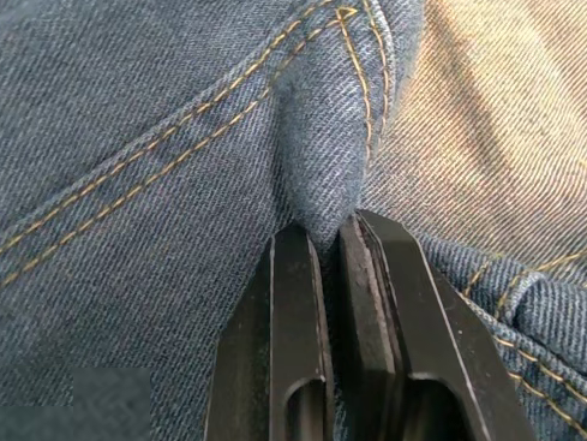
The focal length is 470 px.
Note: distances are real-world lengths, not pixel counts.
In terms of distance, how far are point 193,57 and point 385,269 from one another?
6.0cm

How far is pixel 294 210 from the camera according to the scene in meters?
0.092

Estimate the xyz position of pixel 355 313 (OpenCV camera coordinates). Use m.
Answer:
(0.009, 0.013, 0.068)

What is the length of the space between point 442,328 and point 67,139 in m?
0.078

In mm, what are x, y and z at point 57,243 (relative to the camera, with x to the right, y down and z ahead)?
(-46, 4, 92)

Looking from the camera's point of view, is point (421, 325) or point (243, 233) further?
point (243, 233)

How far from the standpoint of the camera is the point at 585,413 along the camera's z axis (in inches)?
2.98

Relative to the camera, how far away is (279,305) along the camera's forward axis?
0.068 m

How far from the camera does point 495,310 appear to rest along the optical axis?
0.271 ft

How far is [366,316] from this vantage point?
0.222ft

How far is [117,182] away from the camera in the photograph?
0.308 feet

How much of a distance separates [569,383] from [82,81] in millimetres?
105

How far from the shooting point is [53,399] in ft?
0.299

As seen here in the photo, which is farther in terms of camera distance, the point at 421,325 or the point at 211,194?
the point at 211,194

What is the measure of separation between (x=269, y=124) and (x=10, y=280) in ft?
0.192

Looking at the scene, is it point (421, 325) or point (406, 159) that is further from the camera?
point (406, 159)

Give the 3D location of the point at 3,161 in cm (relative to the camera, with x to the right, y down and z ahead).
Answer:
(-5.7, -1.2, 9.2)

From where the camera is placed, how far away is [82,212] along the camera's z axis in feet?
0.305

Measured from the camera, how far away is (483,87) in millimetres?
106

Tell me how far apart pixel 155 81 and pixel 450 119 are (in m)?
0.066

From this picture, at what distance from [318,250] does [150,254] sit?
1.35 inches
